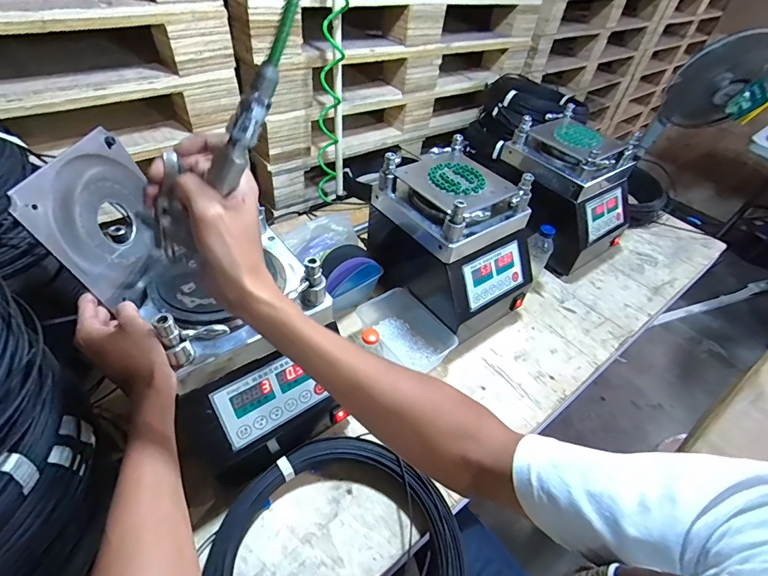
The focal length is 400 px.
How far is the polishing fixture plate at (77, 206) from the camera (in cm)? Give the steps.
Endpoints: (41, 167), (141, 305)
Real size: about 20.2 cm
Size in pixels = sqrt((141 - 41)^2 + (305 - 167)^2) = 170 px
Depth = focal length * real size / size in pixels = 400 * 20.2 / 170 = 47.5 cm
